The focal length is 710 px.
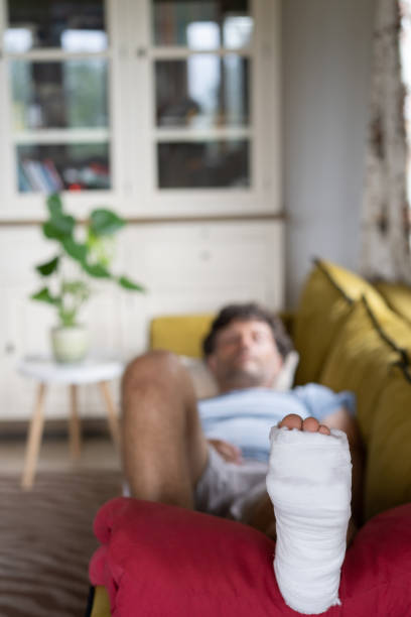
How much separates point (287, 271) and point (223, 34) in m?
1.17

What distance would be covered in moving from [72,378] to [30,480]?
44cm

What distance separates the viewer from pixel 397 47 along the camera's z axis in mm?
2055

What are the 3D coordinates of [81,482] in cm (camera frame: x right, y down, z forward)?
(-46, 65, 263)

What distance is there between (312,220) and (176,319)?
0.92 metres

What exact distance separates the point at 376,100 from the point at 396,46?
277 mm

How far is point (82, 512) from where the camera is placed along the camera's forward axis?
2.34 metres

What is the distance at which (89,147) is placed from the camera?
318 cm

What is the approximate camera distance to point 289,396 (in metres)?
1.72

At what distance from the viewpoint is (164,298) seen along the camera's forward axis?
3.15 meters

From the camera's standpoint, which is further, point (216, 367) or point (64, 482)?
point (64, 482)

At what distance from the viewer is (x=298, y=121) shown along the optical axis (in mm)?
3396

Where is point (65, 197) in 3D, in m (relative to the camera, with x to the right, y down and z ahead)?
(-0.62, -0.50, 3.16)

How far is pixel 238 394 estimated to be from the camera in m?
1.75

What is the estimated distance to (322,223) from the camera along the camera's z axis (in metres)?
3.10

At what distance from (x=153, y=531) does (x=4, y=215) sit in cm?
252

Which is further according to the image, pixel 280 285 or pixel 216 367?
pixel 280 285

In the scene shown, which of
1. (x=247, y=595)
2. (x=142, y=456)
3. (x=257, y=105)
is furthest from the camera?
(x=257, y=105)

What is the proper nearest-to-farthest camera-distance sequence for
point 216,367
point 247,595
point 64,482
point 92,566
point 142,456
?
point 247,595
point 92,566
point 142,456
point 216,367
point 64,482

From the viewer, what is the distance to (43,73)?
123 inches

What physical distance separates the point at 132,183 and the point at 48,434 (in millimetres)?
1207

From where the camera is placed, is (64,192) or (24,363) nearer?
(24,363)

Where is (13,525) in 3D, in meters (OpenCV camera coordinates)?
(-0.61, 0.68, 2.23)
